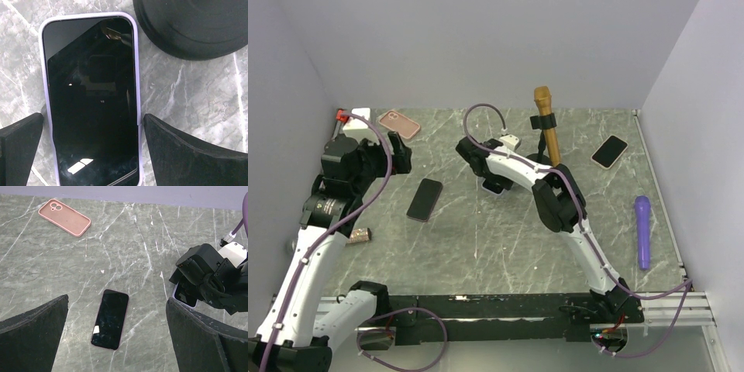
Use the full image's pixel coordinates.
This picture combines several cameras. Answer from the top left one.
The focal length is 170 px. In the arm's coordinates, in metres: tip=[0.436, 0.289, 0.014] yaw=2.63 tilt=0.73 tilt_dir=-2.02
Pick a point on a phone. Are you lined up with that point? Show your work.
Phone: pixel (92, 104)
Going straight down, the gripper lands at: (92, 117)
Error right in the picture ≈ -0.001 m
Error up in the picture ≈ 0.011 m
Picture right, in the arm's axes = (cos(yaw), sin(yaw)) = (cos(2.63), sin(2.63)) = (-0.872, 0.490)
Picture up, in the arm's axes = (-sin(yaw), cos(yaw)) = (-0.490, -0.872)
Move = error right * picture right + error up * picture up = -0.001 * (-0.872, 0.490) + 0.011 * (-0.490, -0.872) = (-0.005, -0.010) m
Goal = tip + move = (0.436, 0.289) + (-0.005, -0.010) = (0.431, 0.279) m
Length of the move = sqrt((-0.005)^2 + (-0.010)^2) = 0.011 m
Lined up (within 0.02 m)? 0.011 < 0.02, so yes
